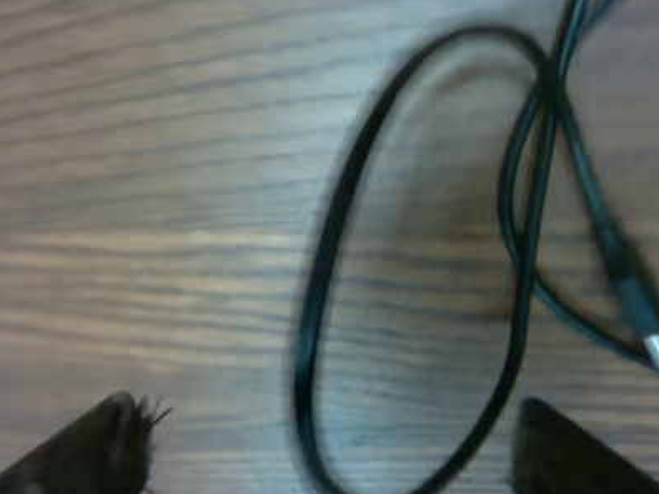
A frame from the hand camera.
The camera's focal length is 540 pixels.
the spot at pixel (588,260) observed depth - 17.5 cm
depth to the spot at pixel (360,413) - 20.3 cm
viewer distance to the spot at pixel (317,15) - 17.2 cm
depth to the spot at pixel (380,333) - 19.4 cm
the spot at pixel (243,198) depth - 19.2 cm
